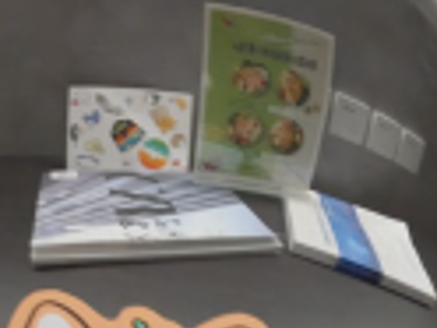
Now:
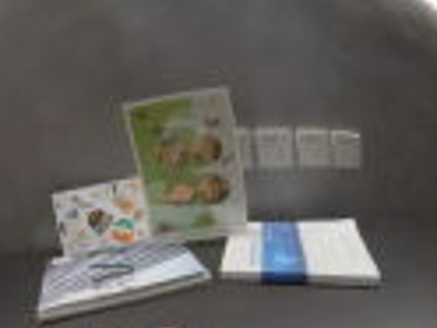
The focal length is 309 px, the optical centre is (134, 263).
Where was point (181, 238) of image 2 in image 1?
[228, 183]
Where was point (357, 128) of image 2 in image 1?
[423, 136]
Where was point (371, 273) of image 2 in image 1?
[429, 291]
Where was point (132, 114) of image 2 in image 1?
[215, 16]
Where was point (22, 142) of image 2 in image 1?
[47, 19]
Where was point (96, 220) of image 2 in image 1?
[122, 133]
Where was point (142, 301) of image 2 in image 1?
[193, 259]
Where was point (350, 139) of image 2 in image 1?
[416, 143]
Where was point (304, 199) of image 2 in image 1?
[360, 183]
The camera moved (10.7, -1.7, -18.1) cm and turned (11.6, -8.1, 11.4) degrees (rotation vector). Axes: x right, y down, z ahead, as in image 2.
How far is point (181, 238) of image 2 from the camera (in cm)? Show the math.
In image 1: (228, 183)
Lens distortion: too large to triangulate
Estimated depth ≈ 67.0 cm
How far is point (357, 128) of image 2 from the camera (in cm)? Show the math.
In image 1: (423, 136)
Lens distortion: too large to triangulate
Estimated depth ≈ 54.8 cm
